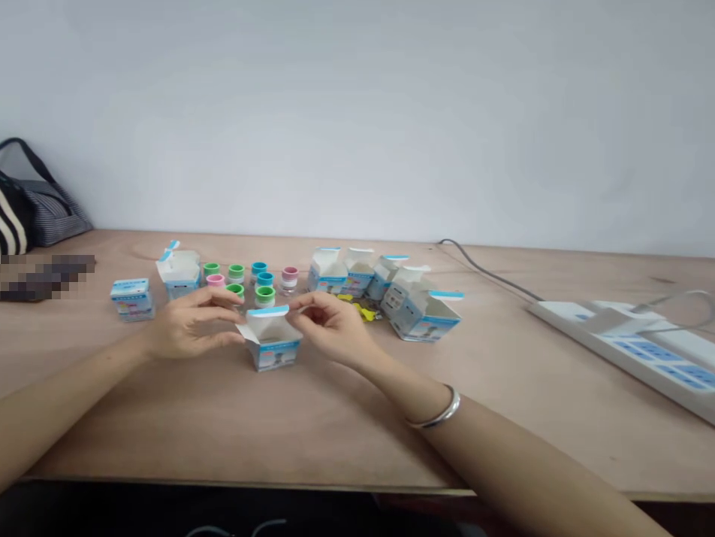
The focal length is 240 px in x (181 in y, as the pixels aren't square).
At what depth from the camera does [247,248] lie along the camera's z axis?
509mm

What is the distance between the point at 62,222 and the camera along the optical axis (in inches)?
13.24

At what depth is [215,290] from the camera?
221 millimetres

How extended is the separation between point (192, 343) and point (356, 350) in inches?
6.19

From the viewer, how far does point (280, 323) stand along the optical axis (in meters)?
0.30

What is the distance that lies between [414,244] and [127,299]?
2.363ft

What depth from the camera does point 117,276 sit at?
36.4cm

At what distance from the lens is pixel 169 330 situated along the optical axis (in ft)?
0.60

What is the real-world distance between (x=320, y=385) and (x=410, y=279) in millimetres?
240

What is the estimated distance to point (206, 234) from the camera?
0.48 metres

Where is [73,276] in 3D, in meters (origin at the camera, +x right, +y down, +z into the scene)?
(-0.538, 0.025, 0.309)

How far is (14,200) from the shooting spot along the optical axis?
25.1 cm

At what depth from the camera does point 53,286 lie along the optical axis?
27.9cm

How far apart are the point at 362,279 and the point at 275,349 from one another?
0.23m

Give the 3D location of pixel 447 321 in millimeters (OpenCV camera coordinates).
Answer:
(104, 88, 377)

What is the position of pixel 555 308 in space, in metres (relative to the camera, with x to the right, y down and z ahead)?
(0.305, 0.086, 0.565)

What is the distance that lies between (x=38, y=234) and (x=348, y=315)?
2.189 feet
